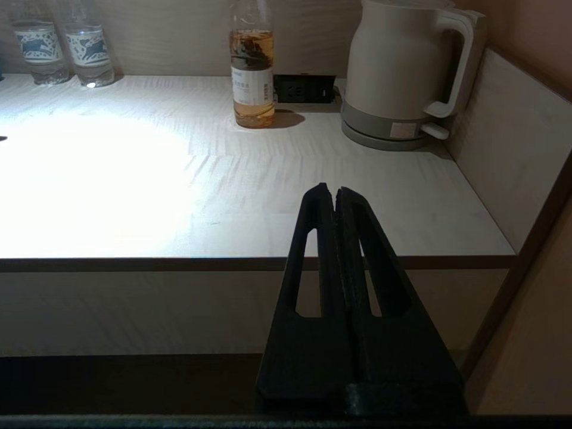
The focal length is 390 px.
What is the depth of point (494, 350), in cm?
50.3
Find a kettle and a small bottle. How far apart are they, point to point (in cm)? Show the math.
Kettle: at (401, 46), depth ≈ 47.6 cm
Small bottle: at (81, 24), depth ≈ 65.3 cm
Gap across the image ≈ 51.8 cm
Depth gap = 65.3 - 47.6 = 17.7 cm
Straight-line distance = √(gap across the image² + depth gap²) = √(51.8² + 17.7²) = 54.7 cm
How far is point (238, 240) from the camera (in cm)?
40.1
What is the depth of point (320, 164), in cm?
52.1
